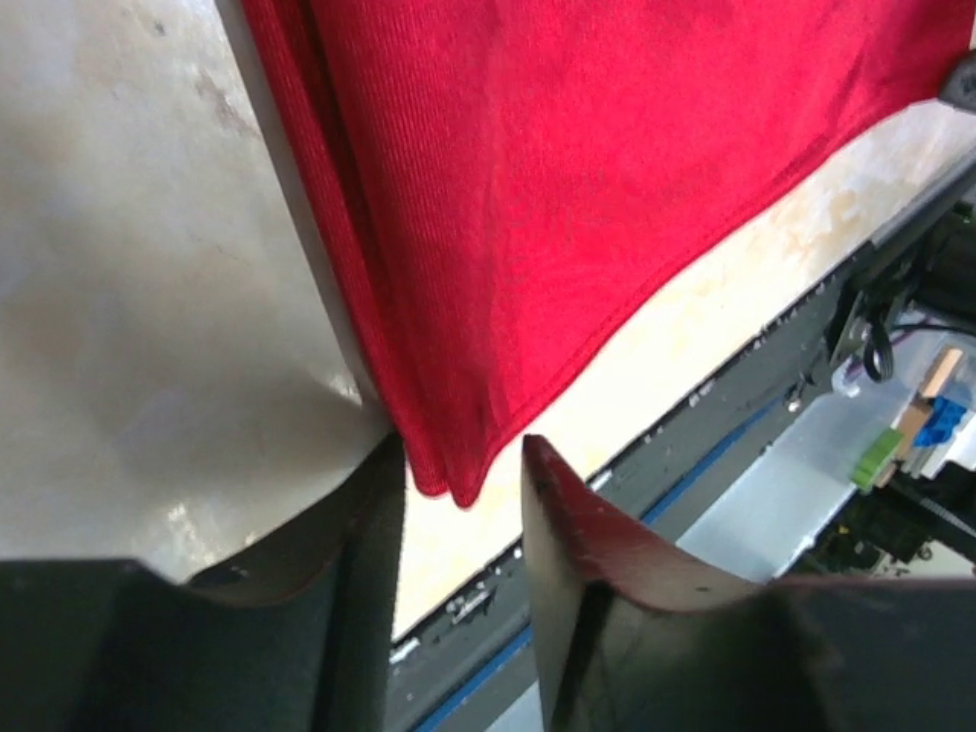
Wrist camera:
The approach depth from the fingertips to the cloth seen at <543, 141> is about 0.038 m.
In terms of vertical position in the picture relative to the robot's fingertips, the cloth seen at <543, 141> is further up.
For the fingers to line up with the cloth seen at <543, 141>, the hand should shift 0.016 m to the right.
